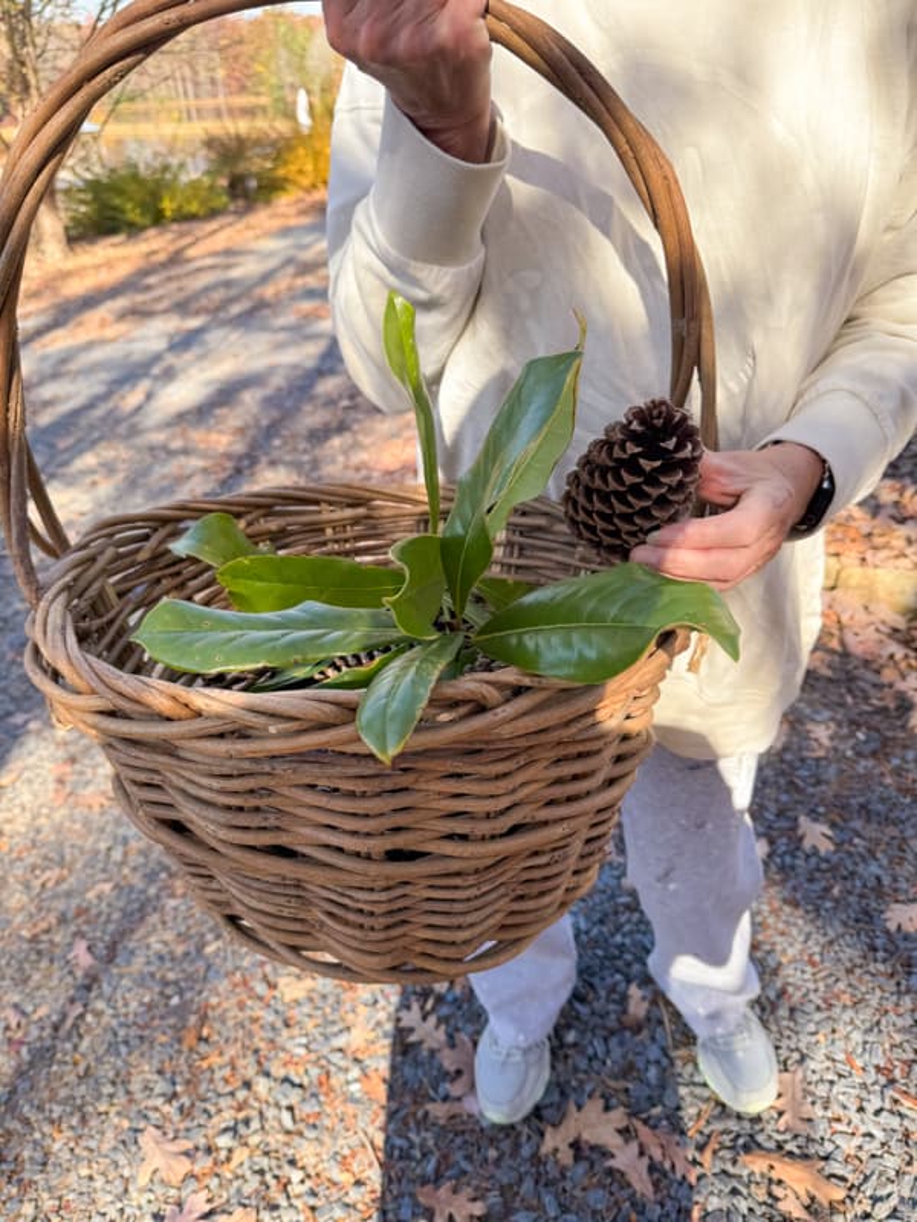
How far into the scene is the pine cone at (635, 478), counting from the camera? 809 mm
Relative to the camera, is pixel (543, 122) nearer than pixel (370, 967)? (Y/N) N
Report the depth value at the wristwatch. 908 mm
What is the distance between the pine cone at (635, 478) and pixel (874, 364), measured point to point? 294 mm
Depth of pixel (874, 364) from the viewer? 962 mm
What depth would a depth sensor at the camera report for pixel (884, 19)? 909 mm
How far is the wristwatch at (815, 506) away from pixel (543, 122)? 390 mm
